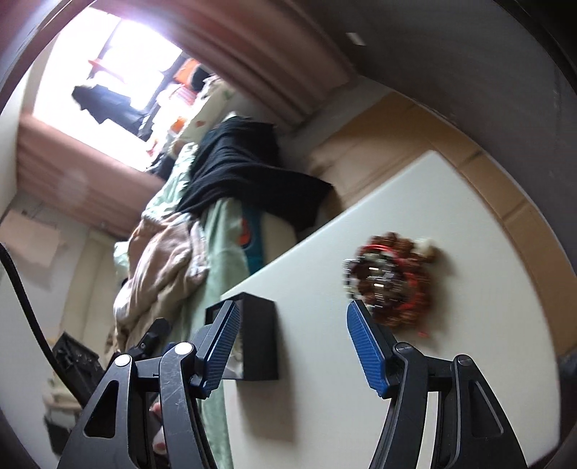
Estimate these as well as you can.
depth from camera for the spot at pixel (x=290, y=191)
Approximately 32.0 in.
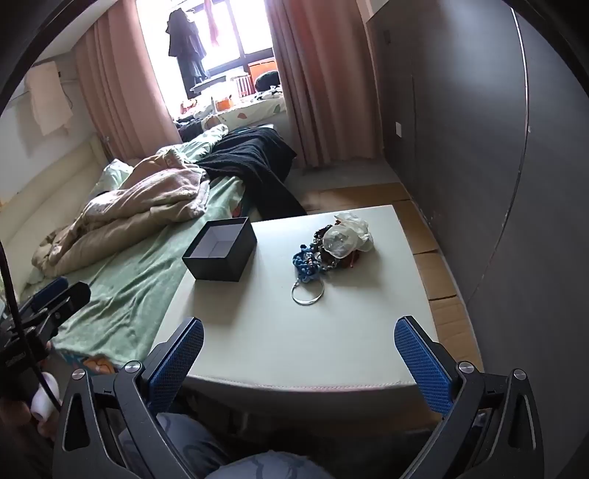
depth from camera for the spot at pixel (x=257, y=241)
Approximately 17.8 in.
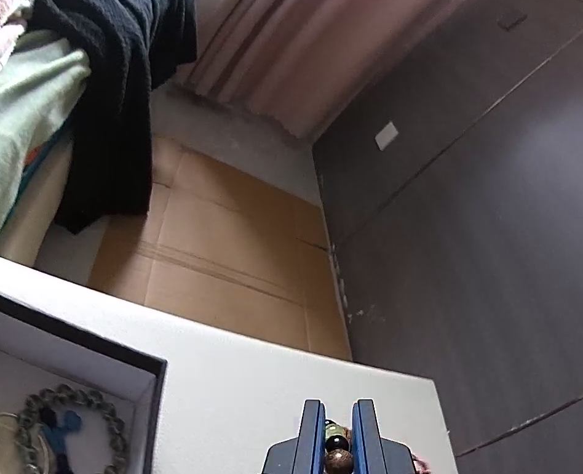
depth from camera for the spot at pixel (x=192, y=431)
Approximately 7.6 in.
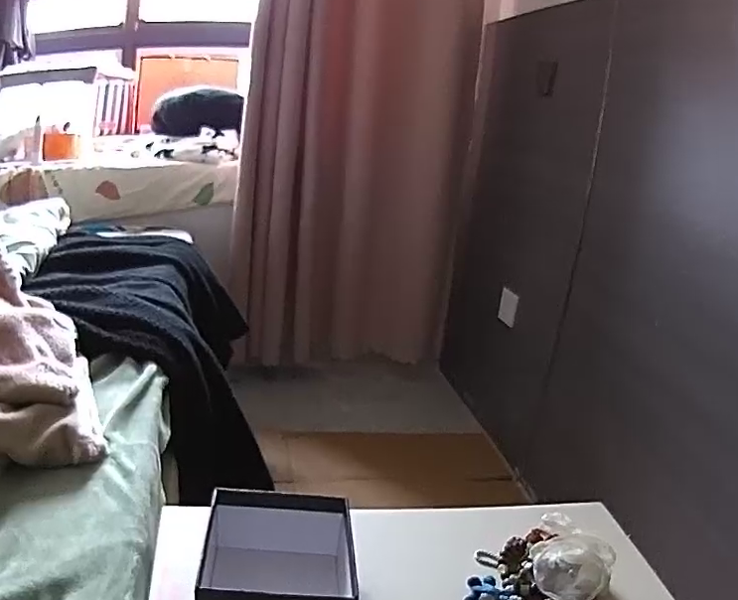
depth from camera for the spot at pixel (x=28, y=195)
Approximately 63.2 in.
